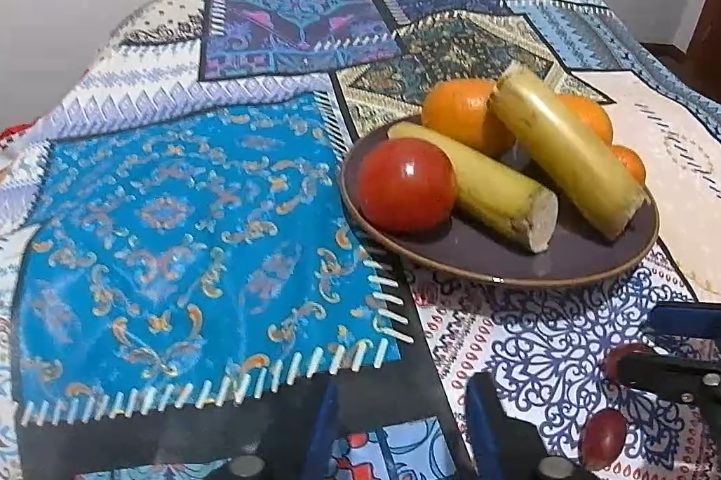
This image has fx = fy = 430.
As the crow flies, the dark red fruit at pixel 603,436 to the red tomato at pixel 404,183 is 14.5cm.
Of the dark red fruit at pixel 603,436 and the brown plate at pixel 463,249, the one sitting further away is the brown plate.
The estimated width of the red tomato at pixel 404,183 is 4.9cm.
